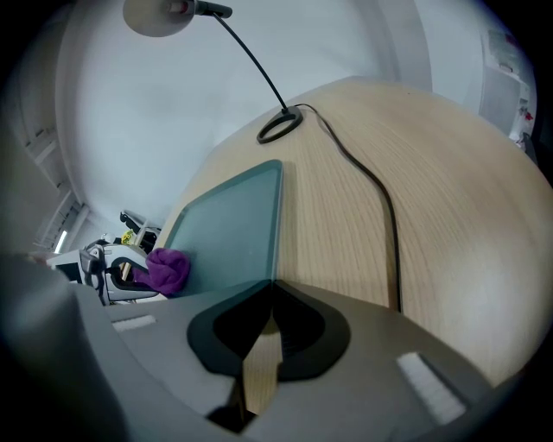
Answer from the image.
Input: What's the distance to the cloth @ column 164, row 270 from the camera position? Answer in a sentence.
Output: Its depth is about 6.2 inches.
Input: What's the camera's distance to the spot at pixel column 219, row 198? Tell me briefly.
Output: Maybe 10.3 inches.
Input: Say the depth of the spot at pixel column 334, row 175. Tell me briefly.
Output: 5.6 inches or so.
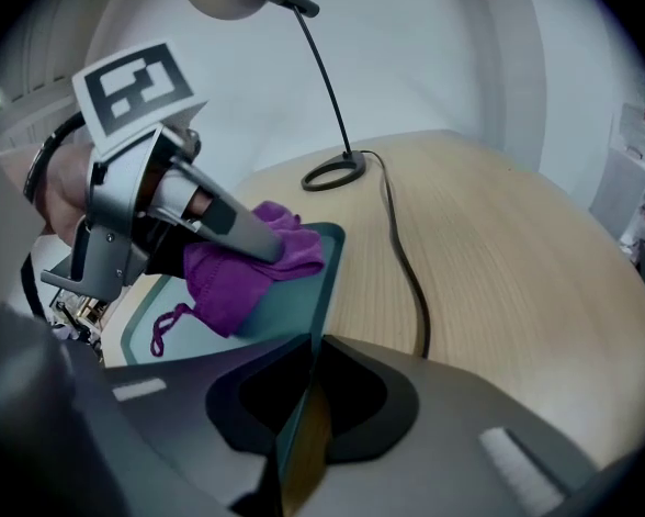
Input: What's the distance to the cloth @ column 240, row 268 from the camera position? Answer in a sentence.
Output: Its depth is about 5.1 inches.
Input: What's the camera's distance to the spot at pixel column 325, row 250? Tell me briefly.
Output: Maybe 6.4 inches.
Input: Say the depth of the spot at pixel column 278, row 143. Tell me briefly.
Output: 26.3 inches or so.
